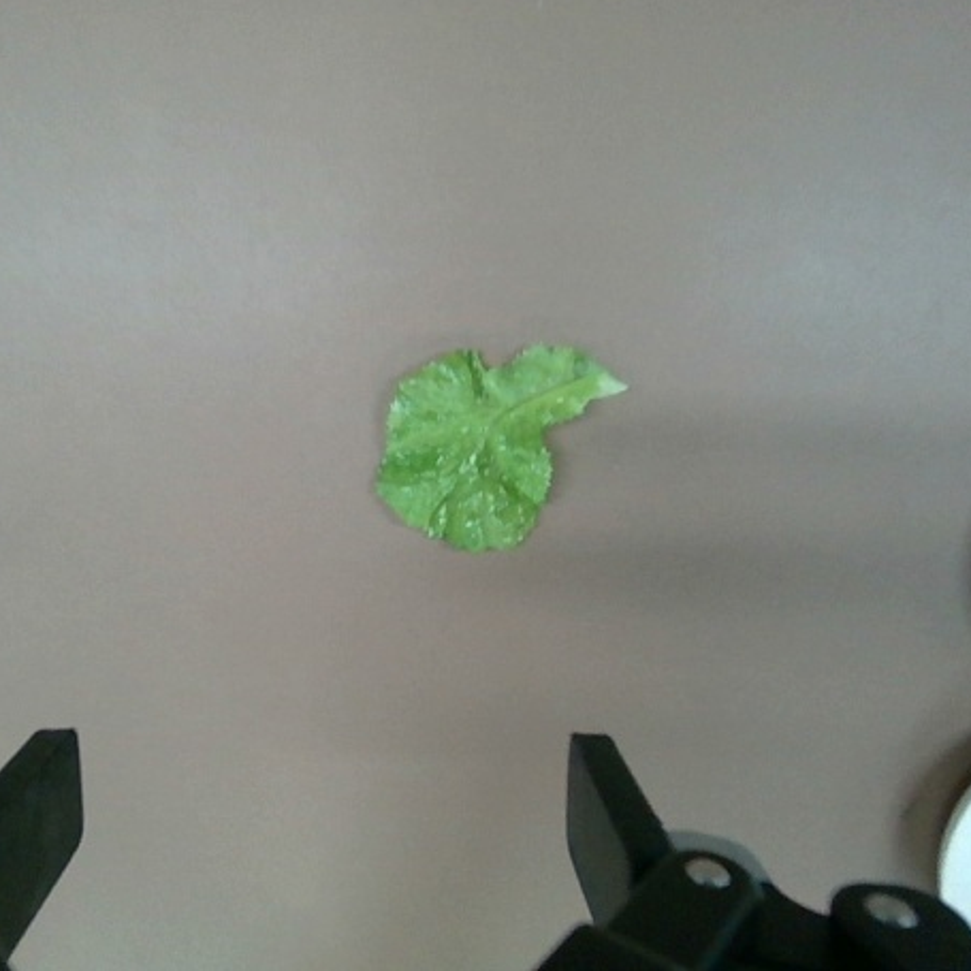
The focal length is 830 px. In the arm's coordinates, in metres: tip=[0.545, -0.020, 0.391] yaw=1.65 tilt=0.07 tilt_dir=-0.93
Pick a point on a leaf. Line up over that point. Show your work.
Leaf: at (466, 468)
Spot straight below the gripper: (395, 487)
Gap right in the picture ≈ 0.047 m
Gap up in the picture ≈ 0.013 m
Picture right, in the arm's axes = (cos(yaw), sin(yaw)) = (cos(1.65), sin(1.65)) = (-0.079, 0.997)
Picture up, in the arm's axes = (-sin(yaw), cos(yaw)) = (-0.997, -0.079)
Move = gap right × picture right + gap up × picture up = 0.047 × (-0.079, 0.997) + 0.013 × (-0.997, -0.079) = (-0.017, 0.046) m
Target = tip + move = (0.545, -0.020) + (-0.017, 0.046) = (0.528, 0.026) m
Length of the move = √((-0.017)² + 0.046²) = 0.049 m
Lined up before moving (within 0.02 m)? 0.049 ≥ 0.02, so no
